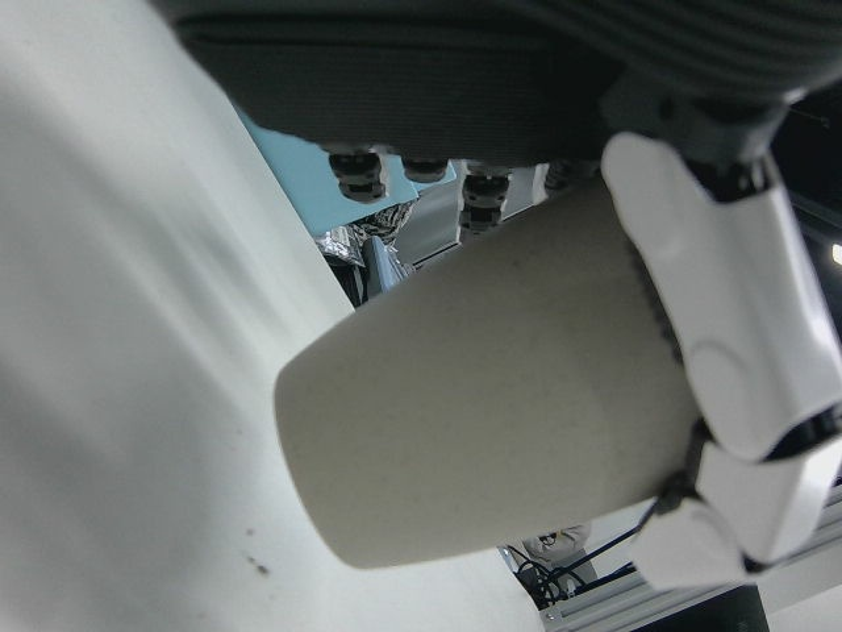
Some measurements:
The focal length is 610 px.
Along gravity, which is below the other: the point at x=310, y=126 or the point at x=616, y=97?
point at x=310, y=126
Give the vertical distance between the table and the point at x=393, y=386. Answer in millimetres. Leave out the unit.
76
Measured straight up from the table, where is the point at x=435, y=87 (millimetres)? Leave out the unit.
104
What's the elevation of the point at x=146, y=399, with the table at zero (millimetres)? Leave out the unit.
0
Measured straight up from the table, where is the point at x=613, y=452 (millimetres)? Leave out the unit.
107
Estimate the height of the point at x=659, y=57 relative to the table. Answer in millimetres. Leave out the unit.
124
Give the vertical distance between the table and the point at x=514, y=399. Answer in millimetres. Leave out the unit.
96
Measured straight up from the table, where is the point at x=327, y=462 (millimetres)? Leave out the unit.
57
